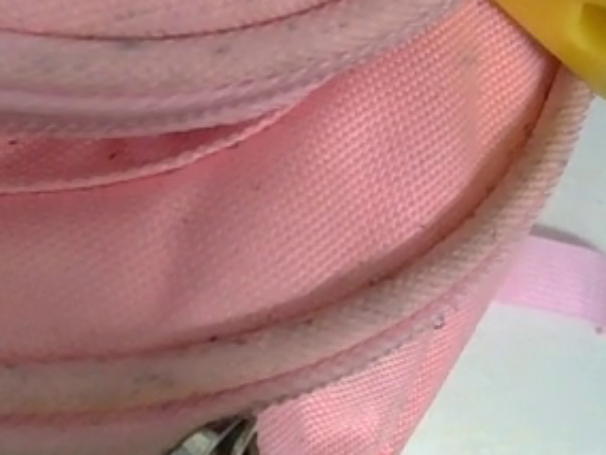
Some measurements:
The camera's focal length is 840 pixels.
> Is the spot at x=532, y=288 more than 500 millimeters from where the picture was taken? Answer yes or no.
no
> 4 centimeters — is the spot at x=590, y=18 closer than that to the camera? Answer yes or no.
no
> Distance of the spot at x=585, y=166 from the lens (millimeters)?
I'd estimate 320 millimeters.
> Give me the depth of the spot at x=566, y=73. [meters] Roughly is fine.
Its depth is about 0.10 meters.
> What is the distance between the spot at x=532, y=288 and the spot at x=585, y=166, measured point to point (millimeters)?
It comes to 53 millimeters.
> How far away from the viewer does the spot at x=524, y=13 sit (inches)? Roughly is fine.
4 inches.
